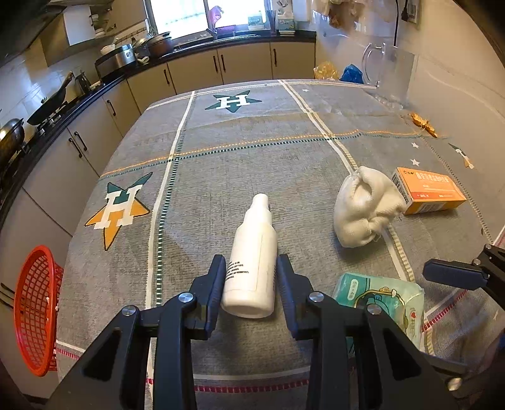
Filling the blank in 'the pack is to the ___ of the white spray bottle at <252, 252>', which word makes it false, right or left?
Left
If a sideways scanning beam hits the white spray bottle at <252, 252> after the pack, is it travelling toward the left or right?
Left
Compared with the spot now at the image centre, does the crumpled white cloth at <363, 208> slip out of the picture earlier or later when the camera turns left?
Earlier
